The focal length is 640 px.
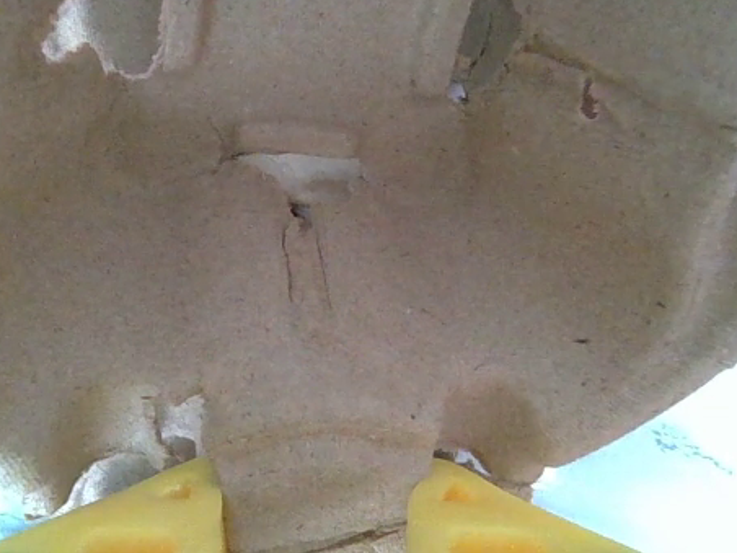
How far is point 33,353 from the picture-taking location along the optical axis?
0.071m

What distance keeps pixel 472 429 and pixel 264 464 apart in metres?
0.029

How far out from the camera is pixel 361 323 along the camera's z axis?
8.8 centimetres

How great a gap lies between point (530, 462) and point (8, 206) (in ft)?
0.234

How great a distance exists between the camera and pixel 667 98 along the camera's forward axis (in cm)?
6.9

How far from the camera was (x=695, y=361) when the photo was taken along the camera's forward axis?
0.076 meters

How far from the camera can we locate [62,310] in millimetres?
74

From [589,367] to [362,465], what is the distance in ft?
0.099

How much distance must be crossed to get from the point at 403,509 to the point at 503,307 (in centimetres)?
2.9

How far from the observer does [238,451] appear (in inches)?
2.92

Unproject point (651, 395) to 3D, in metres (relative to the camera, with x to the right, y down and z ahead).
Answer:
(0.033, 0.014, 0.079)

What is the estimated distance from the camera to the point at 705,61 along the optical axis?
0.065 meters

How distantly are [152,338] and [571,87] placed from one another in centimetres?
6.0

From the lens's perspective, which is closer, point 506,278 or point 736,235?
point 736,235

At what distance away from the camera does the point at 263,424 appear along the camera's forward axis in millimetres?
76

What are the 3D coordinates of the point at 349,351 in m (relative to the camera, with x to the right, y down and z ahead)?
(-0.003, 0.010, 0.085)

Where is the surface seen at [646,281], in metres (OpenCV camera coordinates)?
(0.031, 0.000, 0.075)

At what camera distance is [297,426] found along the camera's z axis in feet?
0.250

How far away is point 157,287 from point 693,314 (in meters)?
0.064
